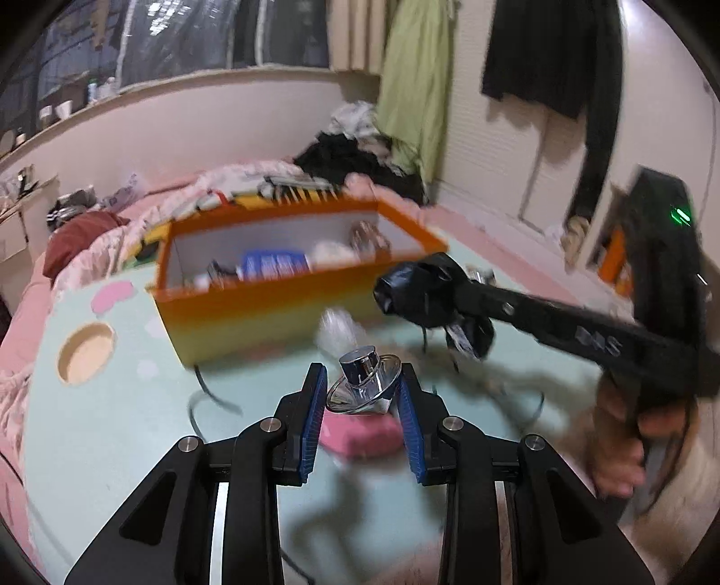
Prompt: So how far away from us is the orange box at (288, 302) in this picture in inches? Format: JSON
Response: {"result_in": 7.6}

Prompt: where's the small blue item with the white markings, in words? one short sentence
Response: it's inside the orange and yellow box on the table.

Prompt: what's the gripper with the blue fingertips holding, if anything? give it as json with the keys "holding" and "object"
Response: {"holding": true, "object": "shiny silver disc with a knob on top"}

Prompt: From the viewpoint of this shot, is the spot at (469, 444) under 1 inch away? Format: JSON
Response: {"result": false}

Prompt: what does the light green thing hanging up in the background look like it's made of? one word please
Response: fabric

